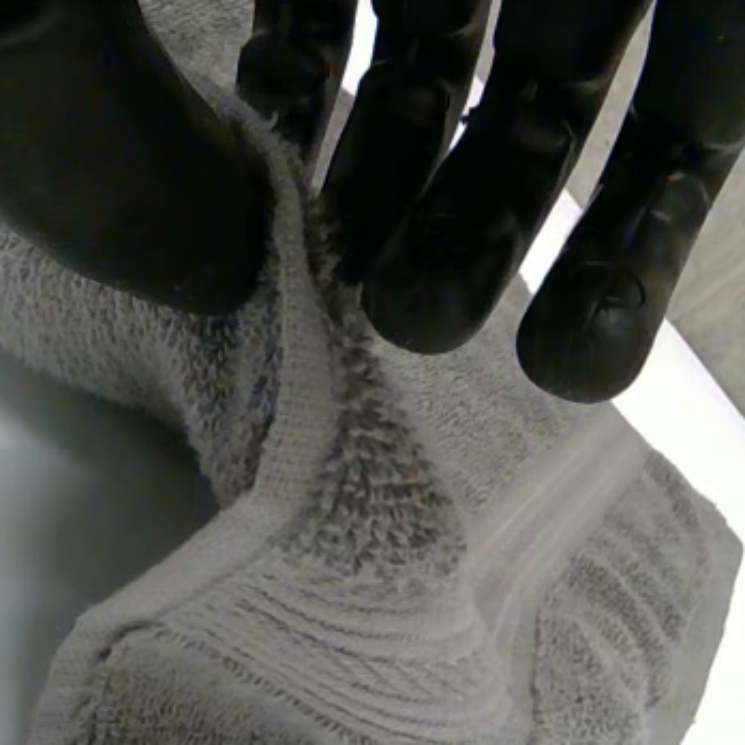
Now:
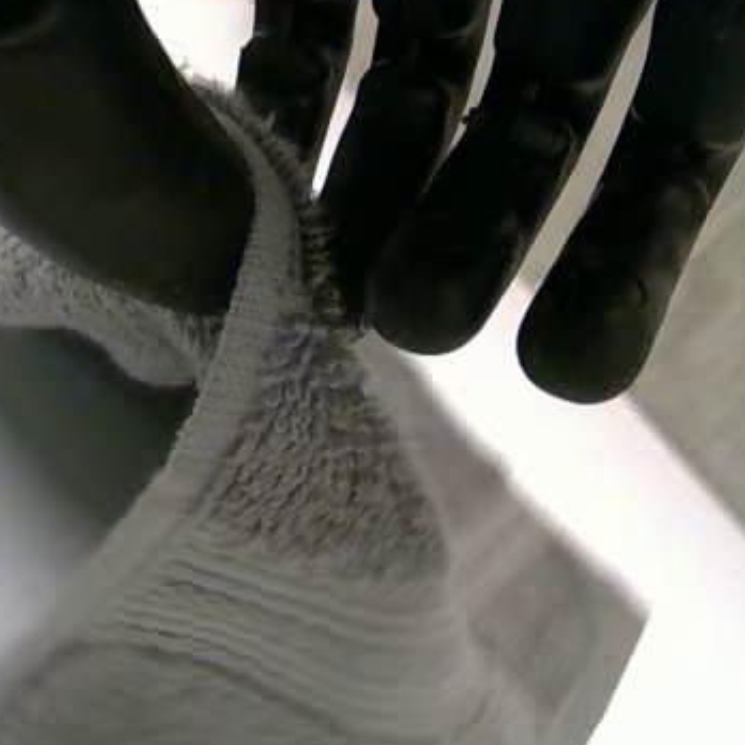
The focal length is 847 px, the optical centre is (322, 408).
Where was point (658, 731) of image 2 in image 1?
[743, 709]
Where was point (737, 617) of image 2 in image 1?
out of view
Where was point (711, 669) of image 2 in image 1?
out of view
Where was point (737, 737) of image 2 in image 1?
out of view
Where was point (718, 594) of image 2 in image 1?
out of view
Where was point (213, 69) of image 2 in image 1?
out of view
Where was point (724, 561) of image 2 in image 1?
out of view
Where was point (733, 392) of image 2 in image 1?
out of view
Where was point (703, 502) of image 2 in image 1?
out of view
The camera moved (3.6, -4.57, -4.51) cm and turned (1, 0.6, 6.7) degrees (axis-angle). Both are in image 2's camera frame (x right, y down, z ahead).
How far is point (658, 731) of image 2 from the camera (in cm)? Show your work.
Same point in image 1: (743, 709)
Lens distortion: small
With the camera's turn undone = (743, 709) rotated by (-1, -0.6, -6.7) degrees = (767, 673)
Parallax in x = 767 − 658 = 109 px
Pixels from centre = 767 − 322 = 445 px
Depth = (focal length × move right − pixels from centre × move ahead) / parallax = (847 × 3.6 − 445 × (-4.51)) / 109 = (3049.2 − (-2006.95)) / 109 = 5056.15 / 109 = 46.4 cm
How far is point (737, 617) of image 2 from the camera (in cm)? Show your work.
Same point in image 1: out of view, so can't triangulate
Depth ≈ 56.4 cm
